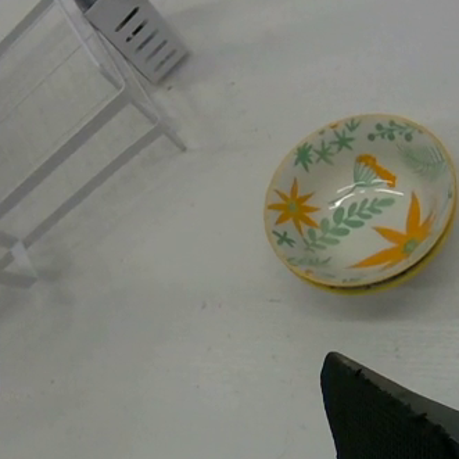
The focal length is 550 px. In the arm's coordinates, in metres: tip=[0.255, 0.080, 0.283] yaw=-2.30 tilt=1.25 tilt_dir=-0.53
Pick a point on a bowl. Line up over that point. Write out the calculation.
Bowl: at (362, 196)
Going straight down, the gripper lands at: (368, 417)
Offset right in the image ≈ 0.018 m
Offset up in the image ≈ 0.151 m
Image right, in the arm's axes = (cos(yaw), sin(yaw)) = (cos(-2.30), sin(-2.30)) = (-0.666, -0.746)
Image up, in the arm's axes = (-sin(yaw), cos(yaw)) = (0.746, -0.666)
Move = offset right × image right + offset up × image up = 0.018 × (-0.666, -0.746) + 0.151 × (0.746, -0.666) = (0.101, -0.114) m
New position = tip + move = (0.255, 0.080) + (0.101, -0.114) = (0.356, -0.034) m
Distance to move = √(0.101² + (-0.114)²) = 0.152 m
Lined up before the move (within 0.02 m)? 0.152 ≥ 0.02, so no
